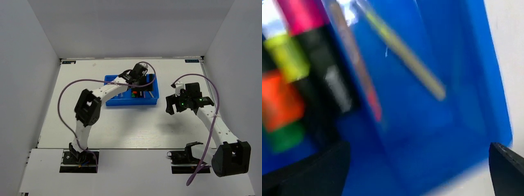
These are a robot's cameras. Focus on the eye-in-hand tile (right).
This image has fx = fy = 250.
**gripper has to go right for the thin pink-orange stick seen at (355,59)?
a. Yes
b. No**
b.

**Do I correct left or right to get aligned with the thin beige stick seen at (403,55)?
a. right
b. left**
b.

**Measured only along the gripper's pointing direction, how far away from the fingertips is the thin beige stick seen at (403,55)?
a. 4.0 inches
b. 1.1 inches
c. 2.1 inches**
a.

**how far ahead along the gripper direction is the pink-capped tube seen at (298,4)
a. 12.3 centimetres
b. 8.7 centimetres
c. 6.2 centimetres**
b.

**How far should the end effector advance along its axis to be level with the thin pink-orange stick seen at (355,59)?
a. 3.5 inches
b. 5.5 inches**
a.

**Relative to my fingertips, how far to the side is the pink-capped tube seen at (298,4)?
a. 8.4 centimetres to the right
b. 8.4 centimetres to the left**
b.

